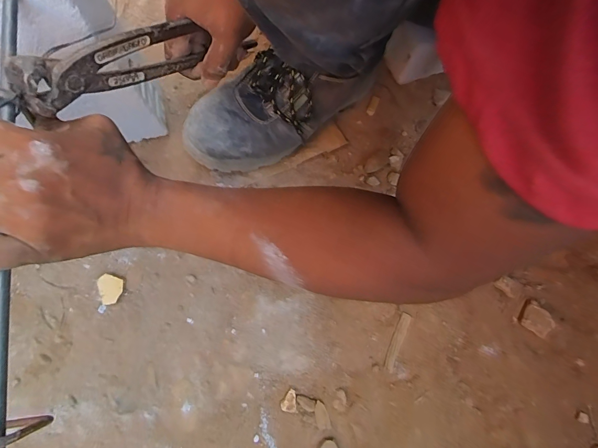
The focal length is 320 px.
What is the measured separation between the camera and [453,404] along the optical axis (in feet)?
1.151

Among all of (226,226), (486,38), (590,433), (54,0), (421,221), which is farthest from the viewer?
(590,433)

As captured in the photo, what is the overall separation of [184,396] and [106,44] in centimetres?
33.2

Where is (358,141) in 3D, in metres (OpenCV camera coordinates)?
(0.080, -0.111, 0.428)

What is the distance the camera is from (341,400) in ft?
1.116

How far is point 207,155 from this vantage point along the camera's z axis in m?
0.368

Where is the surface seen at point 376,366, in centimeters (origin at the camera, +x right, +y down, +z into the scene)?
(8.3, 15.4, 34.5)

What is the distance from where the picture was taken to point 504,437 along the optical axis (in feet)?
1.122

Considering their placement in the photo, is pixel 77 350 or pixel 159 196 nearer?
pixel 159 196

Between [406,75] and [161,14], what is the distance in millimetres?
362

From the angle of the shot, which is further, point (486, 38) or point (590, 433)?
point (590, 433)

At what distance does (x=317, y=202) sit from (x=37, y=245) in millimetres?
166

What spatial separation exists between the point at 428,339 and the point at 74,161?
14.48 inches

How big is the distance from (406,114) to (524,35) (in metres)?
0.362

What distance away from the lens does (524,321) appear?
0.370 meters

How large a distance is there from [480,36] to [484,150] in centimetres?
4.0

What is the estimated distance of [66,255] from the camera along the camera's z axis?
202 millimetres

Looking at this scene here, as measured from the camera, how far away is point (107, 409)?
34.9 centimetres

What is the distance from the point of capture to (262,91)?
1.191 feet

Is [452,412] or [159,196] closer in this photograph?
[159,196]

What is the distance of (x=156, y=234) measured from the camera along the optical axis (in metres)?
0.220

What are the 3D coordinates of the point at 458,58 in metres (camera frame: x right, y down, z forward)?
(0.061, -0.063, 0.122)

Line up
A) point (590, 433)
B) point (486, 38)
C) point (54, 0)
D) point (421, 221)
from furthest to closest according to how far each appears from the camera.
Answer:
point (590, 433) > point (54, 0) > point (421, 221) > point (486, 38)
